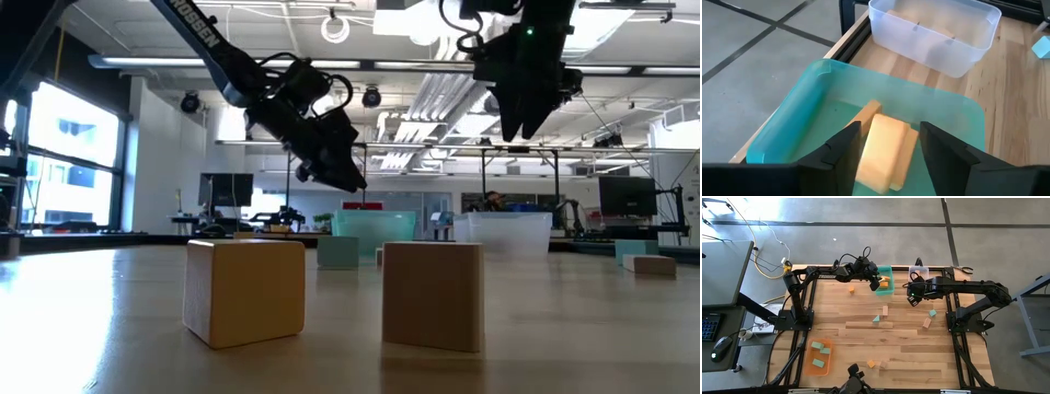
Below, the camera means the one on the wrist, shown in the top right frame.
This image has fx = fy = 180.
Operator: Is the teal bin near (x=811, y=109) less than 0.09 m from where the fingers end?
Robot: No
